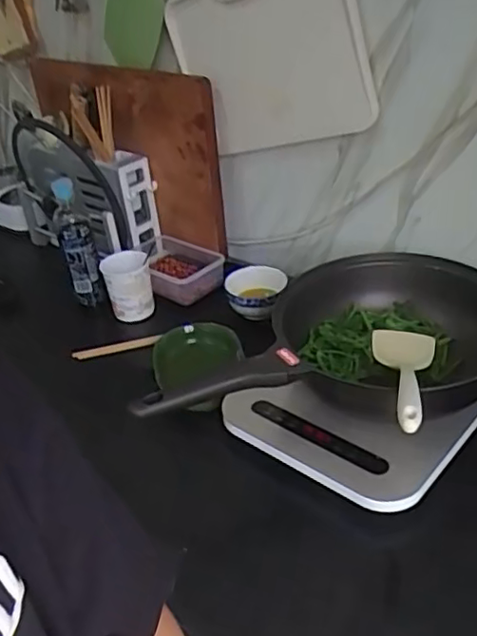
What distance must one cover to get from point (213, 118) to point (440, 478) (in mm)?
653

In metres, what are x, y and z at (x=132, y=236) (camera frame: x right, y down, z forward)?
(-0.199, -0.153, 1.184)

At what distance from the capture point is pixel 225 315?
1.048 metres

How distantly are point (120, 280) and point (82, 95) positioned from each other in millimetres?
352

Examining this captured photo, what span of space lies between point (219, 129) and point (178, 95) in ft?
0.304

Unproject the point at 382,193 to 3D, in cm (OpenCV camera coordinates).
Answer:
(21.4, -18.4, 94.1)

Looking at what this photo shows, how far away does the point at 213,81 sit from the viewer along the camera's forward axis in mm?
1002

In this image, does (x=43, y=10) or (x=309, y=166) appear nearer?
(x=309, y=166)

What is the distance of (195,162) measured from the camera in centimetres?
107.1

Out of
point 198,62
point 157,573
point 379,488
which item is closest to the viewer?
point 157,573

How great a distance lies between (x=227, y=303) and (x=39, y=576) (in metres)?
0.792

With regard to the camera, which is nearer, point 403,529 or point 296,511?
point 403,529

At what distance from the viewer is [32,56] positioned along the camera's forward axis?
1.216 m

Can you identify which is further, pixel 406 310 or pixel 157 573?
pixel 406 310

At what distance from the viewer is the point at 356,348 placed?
859 millimetres

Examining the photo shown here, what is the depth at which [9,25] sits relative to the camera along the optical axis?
3.984 feet

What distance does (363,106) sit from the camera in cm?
89.0

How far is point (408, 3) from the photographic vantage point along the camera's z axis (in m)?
0.822

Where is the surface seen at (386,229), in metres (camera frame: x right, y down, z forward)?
(0.224, -0.133, 0.955)

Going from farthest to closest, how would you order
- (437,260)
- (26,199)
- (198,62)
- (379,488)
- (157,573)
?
1. (26,199)
2. (198,62)
3. (437,260)
4. (379,488)
5. (157,573)

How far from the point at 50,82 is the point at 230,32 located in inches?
16.12

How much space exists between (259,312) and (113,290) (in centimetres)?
24.8

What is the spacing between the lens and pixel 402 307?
941 mm
